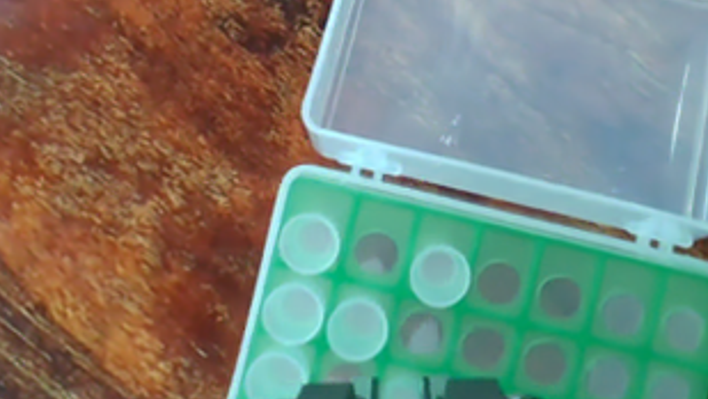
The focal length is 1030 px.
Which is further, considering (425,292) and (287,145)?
(287,145)

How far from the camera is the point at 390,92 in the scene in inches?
15.34

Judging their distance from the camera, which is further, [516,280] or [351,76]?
[351,76]

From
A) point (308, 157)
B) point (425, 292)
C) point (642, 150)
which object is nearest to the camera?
point (425, 292)

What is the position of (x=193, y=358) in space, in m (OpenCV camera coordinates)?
(-0.063, 0.062, 0.419)

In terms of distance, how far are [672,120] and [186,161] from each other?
7.48 inches

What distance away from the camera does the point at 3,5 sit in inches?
16.37

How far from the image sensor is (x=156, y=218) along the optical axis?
1.369 ft

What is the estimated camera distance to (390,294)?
274 mm

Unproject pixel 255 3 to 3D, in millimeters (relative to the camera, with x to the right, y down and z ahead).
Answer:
(-39, -78, 411)

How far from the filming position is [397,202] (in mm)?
276

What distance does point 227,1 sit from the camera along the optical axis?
411 millimetres

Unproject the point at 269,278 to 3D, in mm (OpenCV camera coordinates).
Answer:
(-22, 20, 275)

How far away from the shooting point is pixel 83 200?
41.9 centimetres

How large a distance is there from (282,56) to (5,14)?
4.36 inches

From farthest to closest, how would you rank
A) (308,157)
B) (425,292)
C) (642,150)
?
(308,157) > (642,150) > (425,292)

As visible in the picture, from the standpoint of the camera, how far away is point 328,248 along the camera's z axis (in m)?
0.274

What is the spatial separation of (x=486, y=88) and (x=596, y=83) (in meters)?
0.042

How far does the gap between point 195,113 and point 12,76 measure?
74 millimetres

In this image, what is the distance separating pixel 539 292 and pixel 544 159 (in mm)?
121

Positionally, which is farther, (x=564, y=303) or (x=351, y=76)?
(x=351, y=76)

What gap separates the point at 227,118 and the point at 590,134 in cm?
14.2

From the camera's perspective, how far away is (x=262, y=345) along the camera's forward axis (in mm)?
275
